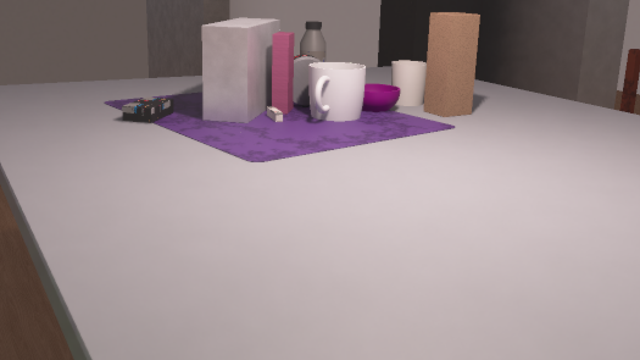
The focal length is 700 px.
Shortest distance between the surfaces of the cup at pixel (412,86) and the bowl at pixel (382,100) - 0.8 inches
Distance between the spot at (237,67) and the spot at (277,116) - 3.7 inches
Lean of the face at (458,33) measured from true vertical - 0 deg
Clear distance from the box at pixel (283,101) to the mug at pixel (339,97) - 1.3 inches
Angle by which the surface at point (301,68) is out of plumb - 0 deg
